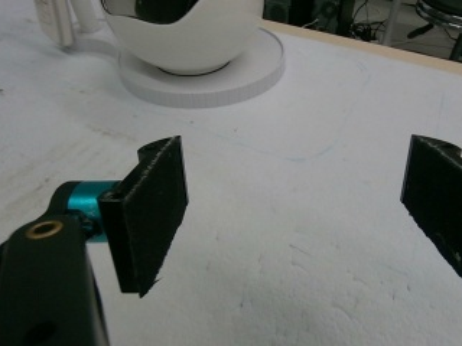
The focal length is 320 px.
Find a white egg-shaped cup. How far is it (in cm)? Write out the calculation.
Pixel: (192, 46)
Endpoints: (117, 37), (251, 37)
Apparent span = 251 − 117 = 134 px
True span ≈ 10.8 cm
Distance from the camera = focal length × true span ÷ apparent span = 320 × 10.8 ÷ 134 = 25.8 cm
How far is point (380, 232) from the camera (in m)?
0.187
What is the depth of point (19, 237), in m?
0.066
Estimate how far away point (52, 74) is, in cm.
30.9
